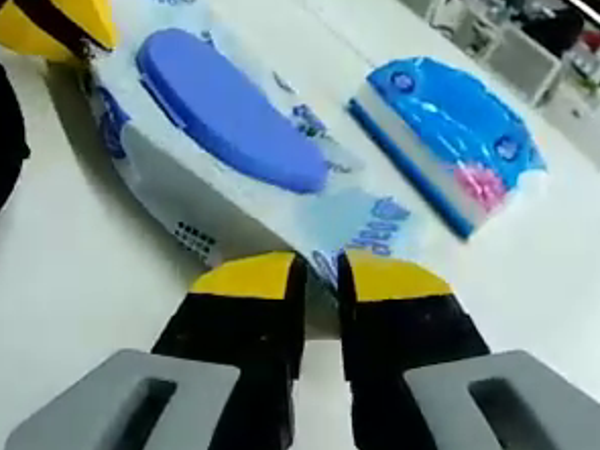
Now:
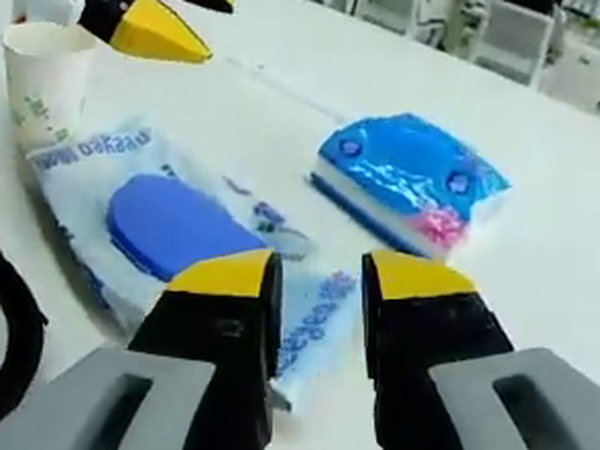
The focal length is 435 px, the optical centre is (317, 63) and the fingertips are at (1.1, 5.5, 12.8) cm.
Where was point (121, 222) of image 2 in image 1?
[155, 65]
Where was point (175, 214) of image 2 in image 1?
[214, 82]
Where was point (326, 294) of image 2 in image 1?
[380, 214]
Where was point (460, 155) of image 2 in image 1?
[514, 122]
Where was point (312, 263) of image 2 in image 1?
[360, 179]
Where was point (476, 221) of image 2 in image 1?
[521, 189]
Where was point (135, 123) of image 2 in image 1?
out of view
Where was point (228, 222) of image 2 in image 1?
[268, 111]
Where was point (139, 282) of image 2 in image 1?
[170, 132]
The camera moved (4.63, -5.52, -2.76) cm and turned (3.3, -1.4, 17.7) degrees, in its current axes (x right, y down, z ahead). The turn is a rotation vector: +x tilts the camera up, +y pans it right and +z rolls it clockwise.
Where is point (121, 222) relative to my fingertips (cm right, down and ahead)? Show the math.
In image 1: (155, 65)
Lens distortion: too large to triangulate
Estimated depth ≈ 20.2 cm
Right of the camera ≈ -10.4 cm
Down from the camera ≈ 8.4 cm
Offset = (right, down, depth) − fingertips = (-10.4, 8.4, 20.2) − (1.1, 5.5, 12.8) = (-11.5, 2.9, 7.4) cm
Between the fingers? no
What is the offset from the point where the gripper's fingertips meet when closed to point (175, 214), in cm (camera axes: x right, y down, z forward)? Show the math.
In image 1: (214, 82)
Lens distortion: too large to triangulate
Estimated depth ≈ 23.0 cm
Right of the camera ≈ -8.1 cm
Down from the camera ≈ 8.7 cm
Offset = (right, down, depth) − fingertips = (-8.1, 8.7, 23.0) − (1.1, 5.5, 12.8) = (-9.2, 3.2, 10.2) cm
Between the fingers? no
